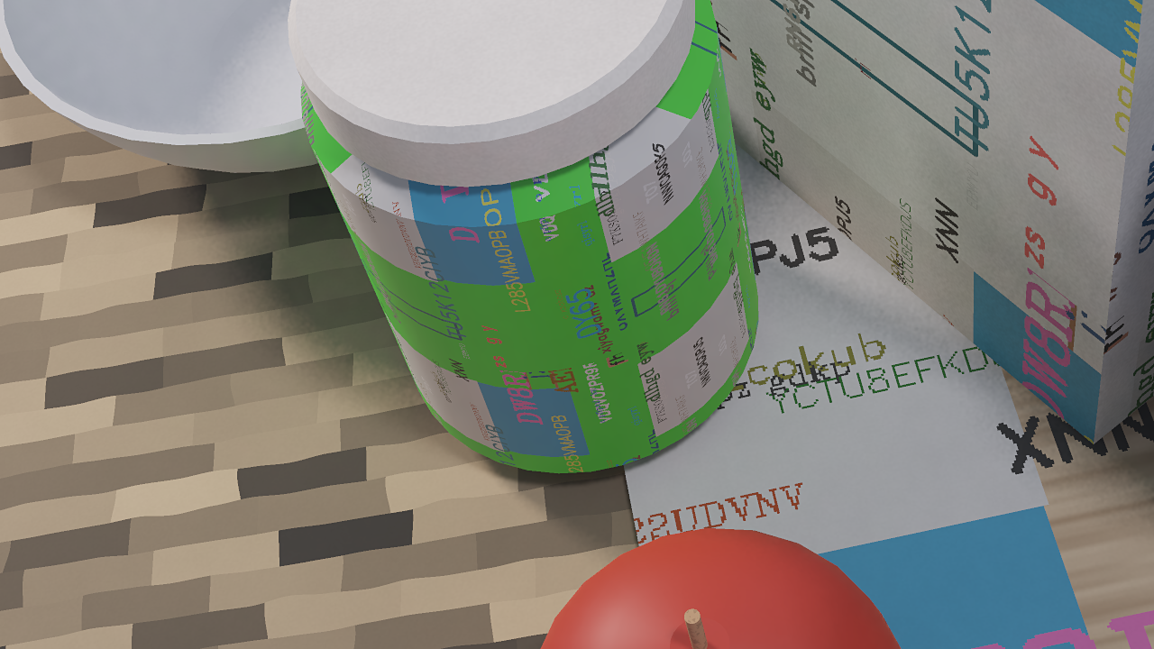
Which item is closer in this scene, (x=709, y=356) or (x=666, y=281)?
(x=666, y=281)

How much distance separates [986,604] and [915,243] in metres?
0.076

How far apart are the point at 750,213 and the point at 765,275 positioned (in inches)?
0.71

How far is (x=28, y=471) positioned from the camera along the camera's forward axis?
41.0cm

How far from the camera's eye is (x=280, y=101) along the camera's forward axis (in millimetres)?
458

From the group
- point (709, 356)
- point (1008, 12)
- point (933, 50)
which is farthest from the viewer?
point (709, 356)

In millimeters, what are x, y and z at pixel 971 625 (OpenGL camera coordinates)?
(75, -57, -348)

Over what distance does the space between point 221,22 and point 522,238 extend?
197 millimetres

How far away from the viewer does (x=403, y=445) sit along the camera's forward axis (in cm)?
39.6

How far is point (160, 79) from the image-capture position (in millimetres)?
465

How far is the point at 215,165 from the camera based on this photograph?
16.21 inches

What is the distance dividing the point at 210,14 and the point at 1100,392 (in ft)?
0.833

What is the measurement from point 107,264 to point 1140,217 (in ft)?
0.809

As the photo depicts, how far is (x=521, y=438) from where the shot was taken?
1.204 ft

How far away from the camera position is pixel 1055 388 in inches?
14.33

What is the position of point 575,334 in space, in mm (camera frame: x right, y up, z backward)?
(0, -2, -336)

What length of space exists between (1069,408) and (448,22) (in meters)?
0.148

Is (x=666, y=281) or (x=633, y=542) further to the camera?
(x=633, y=542)

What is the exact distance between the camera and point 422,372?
14.52 inches

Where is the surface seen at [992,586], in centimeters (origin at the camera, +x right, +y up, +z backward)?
(8.0, -5.0, -35.2)

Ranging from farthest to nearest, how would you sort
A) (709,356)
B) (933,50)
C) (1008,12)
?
(709,356) > (933,50) > (1008,12)

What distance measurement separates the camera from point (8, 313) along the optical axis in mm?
438
